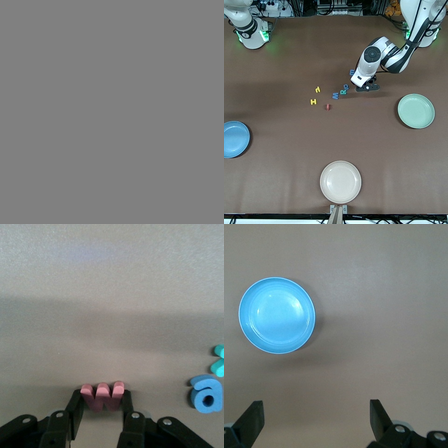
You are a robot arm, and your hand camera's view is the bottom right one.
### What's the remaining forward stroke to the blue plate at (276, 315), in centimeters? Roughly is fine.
33 cm

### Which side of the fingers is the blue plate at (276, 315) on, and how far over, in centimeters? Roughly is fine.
Left 13 cm

